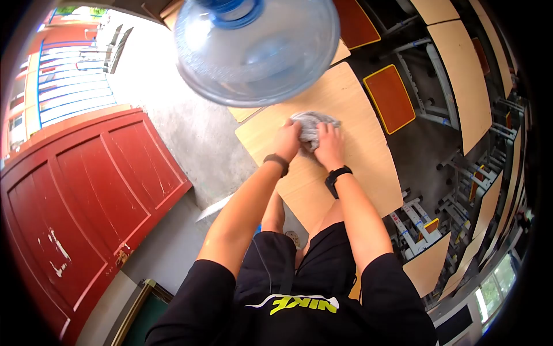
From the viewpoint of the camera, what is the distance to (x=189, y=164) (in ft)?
4.991

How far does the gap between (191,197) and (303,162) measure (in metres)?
1.393

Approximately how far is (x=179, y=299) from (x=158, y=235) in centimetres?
122.6

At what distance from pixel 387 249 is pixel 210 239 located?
32.6cm

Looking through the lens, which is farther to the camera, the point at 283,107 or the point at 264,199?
the point at 283,107

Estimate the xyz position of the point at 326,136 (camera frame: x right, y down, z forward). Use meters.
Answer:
(0.164, -0.099, 0.493)

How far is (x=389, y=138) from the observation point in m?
1.242

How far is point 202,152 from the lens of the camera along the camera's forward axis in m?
1.458

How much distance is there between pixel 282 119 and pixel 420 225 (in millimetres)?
1374

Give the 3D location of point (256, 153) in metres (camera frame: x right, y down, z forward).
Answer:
(-0.048, -0.060, 0.621)

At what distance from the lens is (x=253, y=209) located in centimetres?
34.7

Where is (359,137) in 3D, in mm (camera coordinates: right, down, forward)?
(307, -114, 542)

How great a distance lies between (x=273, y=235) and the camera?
0.721 metres

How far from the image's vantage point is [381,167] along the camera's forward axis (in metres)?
0.565

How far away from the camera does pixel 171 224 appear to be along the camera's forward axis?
4.201 feet

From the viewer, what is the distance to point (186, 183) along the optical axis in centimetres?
152.8

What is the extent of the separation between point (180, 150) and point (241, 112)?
1167mm

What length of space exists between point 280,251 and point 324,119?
0.490 meters

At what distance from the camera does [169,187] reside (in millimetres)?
1314
